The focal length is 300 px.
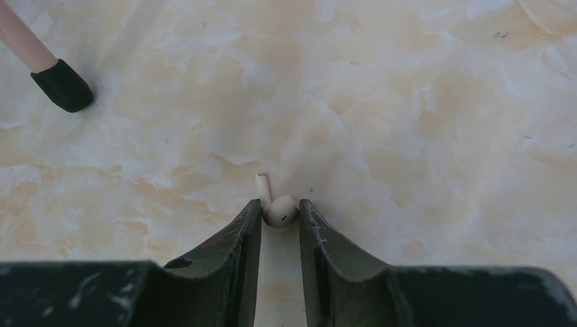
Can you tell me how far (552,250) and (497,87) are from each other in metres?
0.084

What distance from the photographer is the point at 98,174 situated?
168 millimetres

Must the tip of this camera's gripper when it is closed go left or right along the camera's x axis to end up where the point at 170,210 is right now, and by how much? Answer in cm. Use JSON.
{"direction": "left", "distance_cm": 6.1}

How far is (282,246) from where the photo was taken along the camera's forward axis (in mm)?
151

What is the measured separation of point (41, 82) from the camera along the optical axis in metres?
0.152

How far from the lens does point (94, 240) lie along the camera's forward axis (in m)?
0.162

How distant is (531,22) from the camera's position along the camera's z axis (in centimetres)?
15.5

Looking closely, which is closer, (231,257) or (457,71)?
(231,257)

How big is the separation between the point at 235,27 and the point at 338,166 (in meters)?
0.101

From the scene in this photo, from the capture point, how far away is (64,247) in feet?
0.536

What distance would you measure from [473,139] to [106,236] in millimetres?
203

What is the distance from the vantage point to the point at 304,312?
0.145 meters

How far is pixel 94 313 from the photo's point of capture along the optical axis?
3.0cm

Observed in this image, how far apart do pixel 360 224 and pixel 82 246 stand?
153 mm

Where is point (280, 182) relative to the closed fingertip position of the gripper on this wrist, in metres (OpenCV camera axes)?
(0.000, -0.011, 0.007)

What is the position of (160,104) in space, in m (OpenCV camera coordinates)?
(-0.075, -0.035, 0.170)

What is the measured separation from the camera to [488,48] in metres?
0.155

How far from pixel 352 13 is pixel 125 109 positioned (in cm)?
14.3

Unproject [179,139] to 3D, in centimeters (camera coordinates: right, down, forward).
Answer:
(-6.2, -1.5, 16.6)

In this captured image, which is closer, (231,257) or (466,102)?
(231,257)

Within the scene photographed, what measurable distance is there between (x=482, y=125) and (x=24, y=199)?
10.17 inches

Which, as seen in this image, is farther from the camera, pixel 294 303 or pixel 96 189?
pixel 96 189

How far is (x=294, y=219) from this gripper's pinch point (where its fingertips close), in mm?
11

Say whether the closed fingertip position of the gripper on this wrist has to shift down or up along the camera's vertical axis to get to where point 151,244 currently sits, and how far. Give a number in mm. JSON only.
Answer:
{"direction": "down", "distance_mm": 22}

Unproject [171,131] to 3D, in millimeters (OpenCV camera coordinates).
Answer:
(-66, -20, 167)

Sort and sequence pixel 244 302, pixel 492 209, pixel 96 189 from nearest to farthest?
pixel 244 302 < pixel 492 209 < pixel 96 189

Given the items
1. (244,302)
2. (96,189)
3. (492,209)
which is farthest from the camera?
(96,189)
